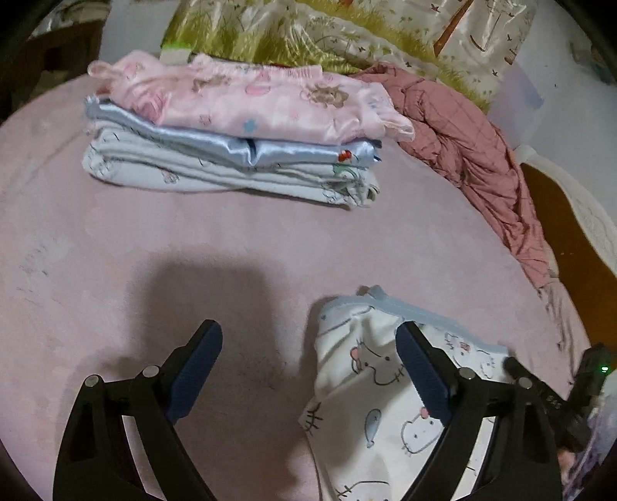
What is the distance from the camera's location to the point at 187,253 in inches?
5.58

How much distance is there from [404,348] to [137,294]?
0.470 ft

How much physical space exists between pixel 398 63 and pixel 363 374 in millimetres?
1033

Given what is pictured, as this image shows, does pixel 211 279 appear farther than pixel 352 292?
No

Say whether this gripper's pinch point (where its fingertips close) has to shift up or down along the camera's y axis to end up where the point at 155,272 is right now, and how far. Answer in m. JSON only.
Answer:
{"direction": "up", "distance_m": 0.026}

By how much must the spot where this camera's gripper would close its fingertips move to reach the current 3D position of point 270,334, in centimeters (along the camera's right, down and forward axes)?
(-2.1, 1.1, 0.3)

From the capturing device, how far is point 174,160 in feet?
0.505

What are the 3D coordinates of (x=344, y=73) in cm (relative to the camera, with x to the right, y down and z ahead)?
(14.5, -72.4, 72.4)

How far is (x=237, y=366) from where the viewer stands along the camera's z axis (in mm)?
114

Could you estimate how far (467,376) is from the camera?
0.061 m

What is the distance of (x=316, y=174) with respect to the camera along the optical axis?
19.8 centimetres

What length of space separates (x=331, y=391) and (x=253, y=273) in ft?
0.293

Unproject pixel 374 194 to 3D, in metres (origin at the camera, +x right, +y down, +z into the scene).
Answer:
(0.079, -0.074, 0.267)

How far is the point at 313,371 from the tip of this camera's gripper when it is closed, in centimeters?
3.4

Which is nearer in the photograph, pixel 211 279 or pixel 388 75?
pixel 211 279

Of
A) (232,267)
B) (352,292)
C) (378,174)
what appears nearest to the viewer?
(232,267)

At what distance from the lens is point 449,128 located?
578mm

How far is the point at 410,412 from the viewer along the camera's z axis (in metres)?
0.099

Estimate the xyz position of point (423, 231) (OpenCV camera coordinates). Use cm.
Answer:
(16.5, -3.6, 30.9)

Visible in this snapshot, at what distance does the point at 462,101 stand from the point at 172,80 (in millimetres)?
888

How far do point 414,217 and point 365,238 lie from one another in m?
0.142

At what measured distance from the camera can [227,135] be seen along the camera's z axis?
0.155 metres

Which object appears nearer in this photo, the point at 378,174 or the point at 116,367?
the point at 116,367

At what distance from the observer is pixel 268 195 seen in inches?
8.38

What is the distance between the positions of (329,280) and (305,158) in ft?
0.325

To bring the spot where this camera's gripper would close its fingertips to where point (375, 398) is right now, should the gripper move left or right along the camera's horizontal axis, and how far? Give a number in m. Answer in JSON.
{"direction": "right", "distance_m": 0.035}

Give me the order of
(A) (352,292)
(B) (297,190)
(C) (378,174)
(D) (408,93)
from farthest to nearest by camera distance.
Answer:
(D) (408,93), (C) (378,174), (B) (297,190), (A) (352,292)
